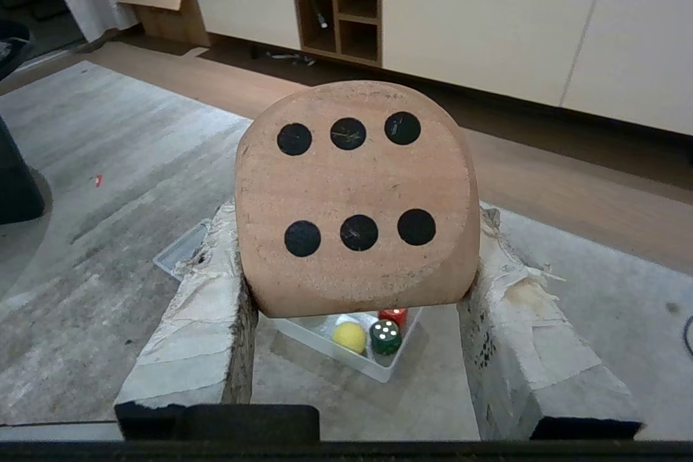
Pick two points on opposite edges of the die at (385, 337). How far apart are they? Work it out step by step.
Real size: about 6.3 cm
Edges: (383, 320), (388, 354)
Size in pixels = sqrt((388 - 383)^2 + (354 - 320)^2) = 34 px
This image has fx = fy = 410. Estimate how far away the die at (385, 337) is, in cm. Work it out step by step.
Distance = focal length * real size / size in pixels = 410 * 6.3 / 34 = 76.0 cm
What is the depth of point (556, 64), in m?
1.093
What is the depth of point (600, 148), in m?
1.180
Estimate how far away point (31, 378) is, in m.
0.826
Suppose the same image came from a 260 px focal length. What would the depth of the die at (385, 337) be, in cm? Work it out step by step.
Distance = focal length * real size / size in pixels = 260 * 6.3 / 34 = 48.2 cm
